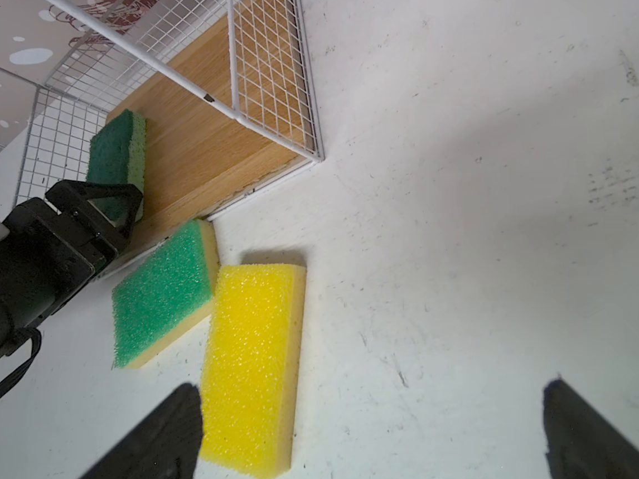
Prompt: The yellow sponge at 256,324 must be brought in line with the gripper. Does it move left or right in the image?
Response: right

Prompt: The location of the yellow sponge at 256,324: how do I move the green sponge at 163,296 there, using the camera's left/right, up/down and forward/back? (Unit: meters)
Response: right 0.093 m, down 0.001 m, back 0.057 m

